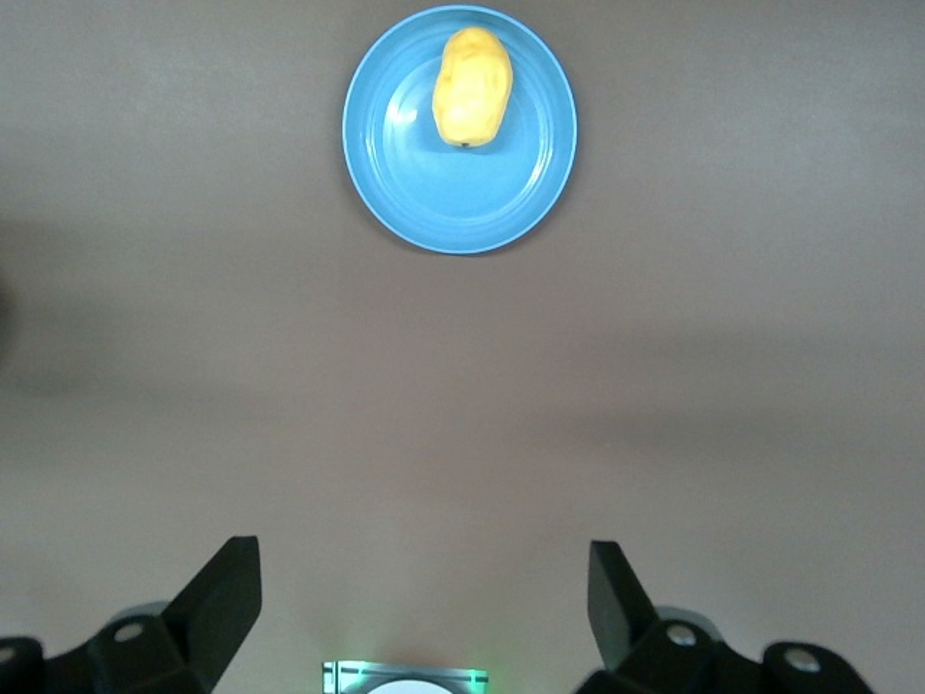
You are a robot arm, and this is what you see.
Question: Would you say the plate near x=448, y=198 is less than 6.9in from the gripper's fingertips? Reply YES or NO.
Answer: NO

